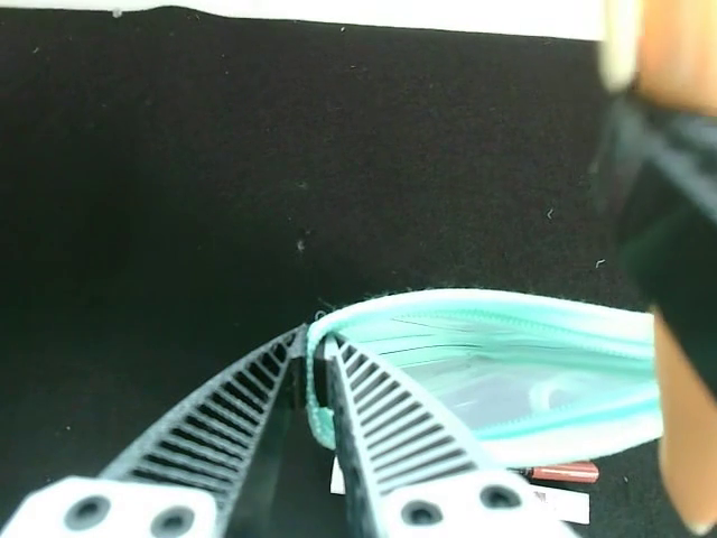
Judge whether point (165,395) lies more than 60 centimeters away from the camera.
No.
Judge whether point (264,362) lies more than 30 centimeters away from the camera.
No.
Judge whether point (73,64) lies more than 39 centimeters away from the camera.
No.
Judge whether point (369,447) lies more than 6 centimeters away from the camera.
Yes.
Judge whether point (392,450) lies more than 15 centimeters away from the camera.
No.
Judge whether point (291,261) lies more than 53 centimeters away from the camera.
No.
